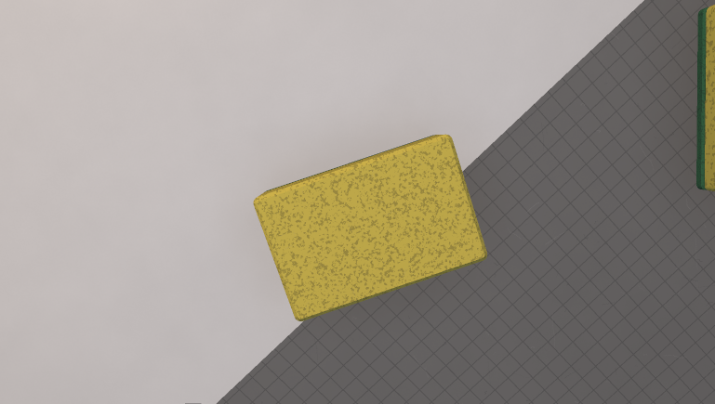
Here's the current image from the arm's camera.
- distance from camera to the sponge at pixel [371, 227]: 27 cm
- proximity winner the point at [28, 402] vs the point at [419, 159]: the point at [419, 159]
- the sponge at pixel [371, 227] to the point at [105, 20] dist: 18 cm
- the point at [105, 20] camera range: 29 cm
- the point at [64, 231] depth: 30 cm
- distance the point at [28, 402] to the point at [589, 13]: 39 cm
